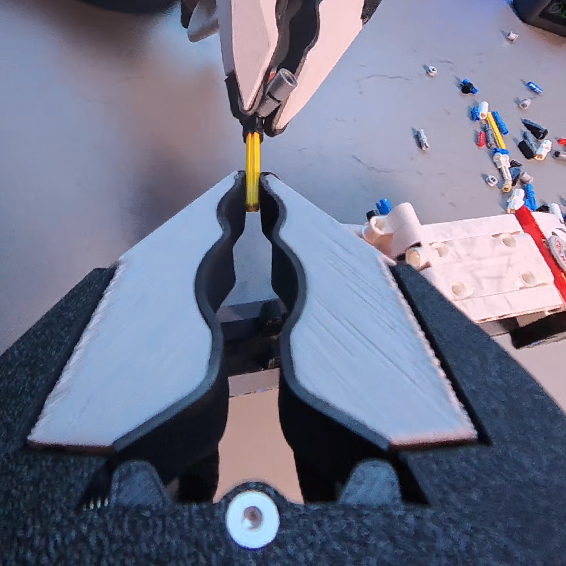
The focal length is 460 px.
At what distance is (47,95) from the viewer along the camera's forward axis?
0.772 feet

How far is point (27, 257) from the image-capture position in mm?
201

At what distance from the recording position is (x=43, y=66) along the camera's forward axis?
24.1 cm

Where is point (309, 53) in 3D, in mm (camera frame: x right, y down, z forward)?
(9, -83, 154)

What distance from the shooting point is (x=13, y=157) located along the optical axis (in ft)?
0.706

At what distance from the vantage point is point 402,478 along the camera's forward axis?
6.6cm

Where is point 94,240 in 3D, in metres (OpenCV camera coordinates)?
(-0.092, -0.023, 0.215)

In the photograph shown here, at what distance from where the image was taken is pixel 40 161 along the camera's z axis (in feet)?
0.720

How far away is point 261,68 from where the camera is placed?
14.4 centimetres

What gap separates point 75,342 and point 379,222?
4.58 inches

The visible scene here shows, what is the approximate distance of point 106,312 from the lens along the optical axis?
84 millimetres
